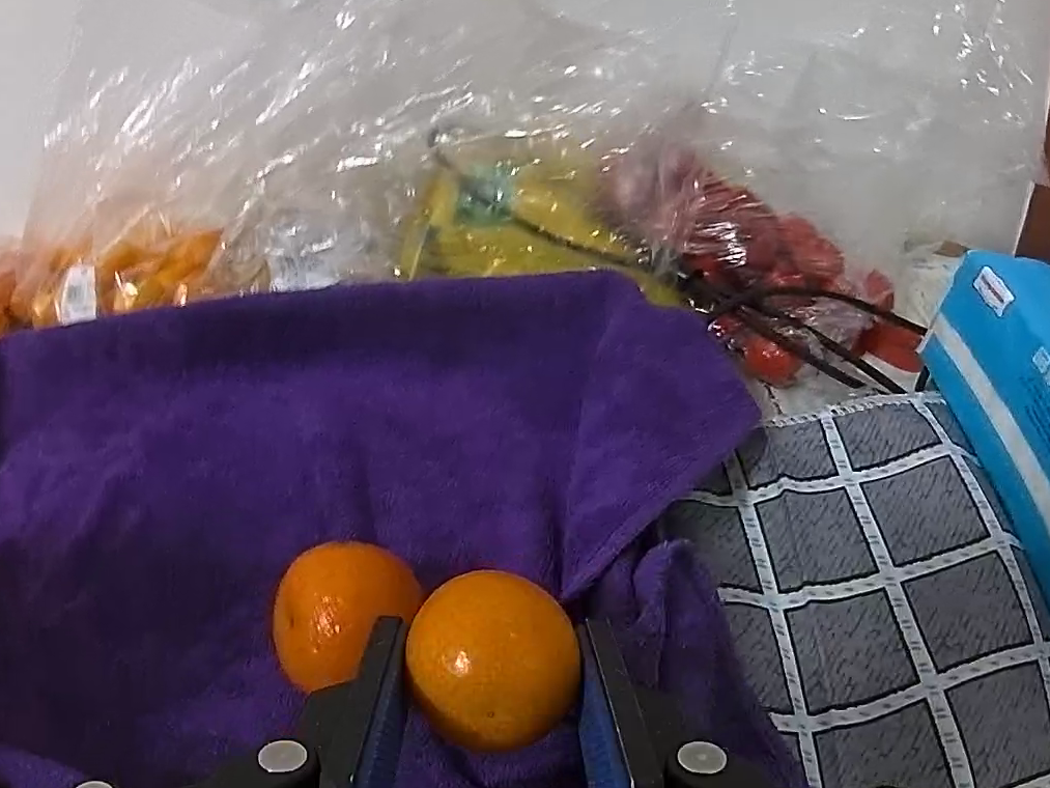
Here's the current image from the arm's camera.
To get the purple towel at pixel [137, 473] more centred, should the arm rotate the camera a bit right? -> no
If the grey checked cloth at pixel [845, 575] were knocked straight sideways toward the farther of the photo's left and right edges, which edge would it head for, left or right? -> left
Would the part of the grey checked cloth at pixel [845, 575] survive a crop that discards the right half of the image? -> no
